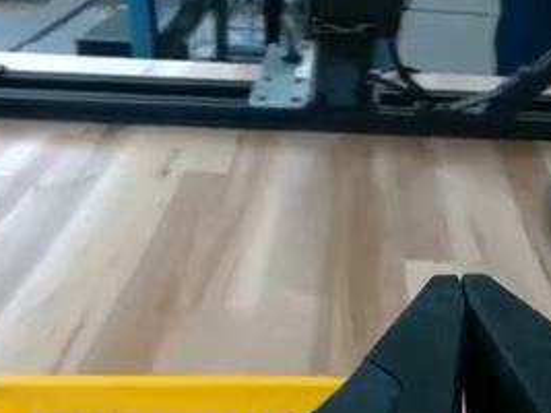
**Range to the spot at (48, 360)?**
36.1 cm.

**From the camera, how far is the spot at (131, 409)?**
26.2 cm.

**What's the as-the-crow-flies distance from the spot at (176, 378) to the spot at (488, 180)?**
34.1 cm.

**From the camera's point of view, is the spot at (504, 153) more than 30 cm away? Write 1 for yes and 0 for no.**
1

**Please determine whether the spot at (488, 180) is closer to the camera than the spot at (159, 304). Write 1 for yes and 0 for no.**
0

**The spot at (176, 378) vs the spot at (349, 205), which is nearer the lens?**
The spot at (176, 378).

